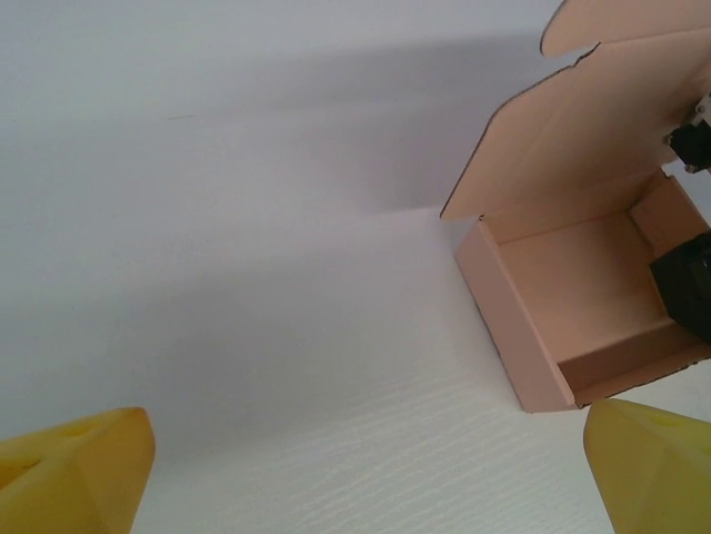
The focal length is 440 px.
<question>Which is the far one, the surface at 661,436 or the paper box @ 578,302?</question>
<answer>the paper box @ 578,302</answer>
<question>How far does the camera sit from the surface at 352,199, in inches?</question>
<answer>10.9 inches</answer>
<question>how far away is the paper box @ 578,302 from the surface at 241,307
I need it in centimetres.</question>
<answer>20.6 centimetres</answer>
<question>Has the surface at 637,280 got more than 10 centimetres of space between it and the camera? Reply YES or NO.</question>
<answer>YES</answer>
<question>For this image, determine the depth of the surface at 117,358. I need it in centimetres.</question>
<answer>21.5 centimetres</answer>
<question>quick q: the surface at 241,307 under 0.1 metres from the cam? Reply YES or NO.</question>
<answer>NO</answer>
